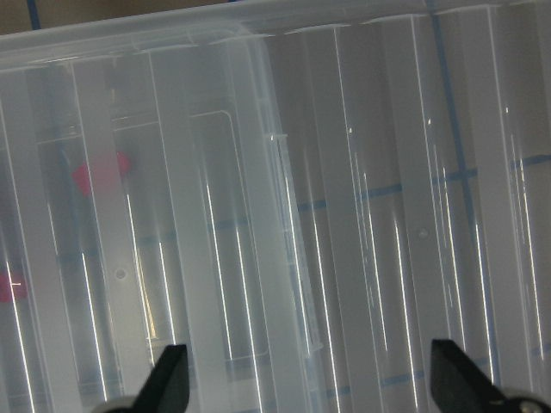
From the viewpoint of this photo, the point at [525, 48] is 49.4 cm away.
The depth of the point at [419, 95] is 49.5 cm.
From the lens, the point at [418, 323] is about 50.9 cm away.
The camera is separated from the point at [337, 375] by 51.1 cm.
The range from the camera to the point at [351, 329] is 50.8 cm.
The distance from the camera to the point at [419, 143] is 49.8 cm.
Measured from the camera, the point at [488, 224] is 50.4 cm away.
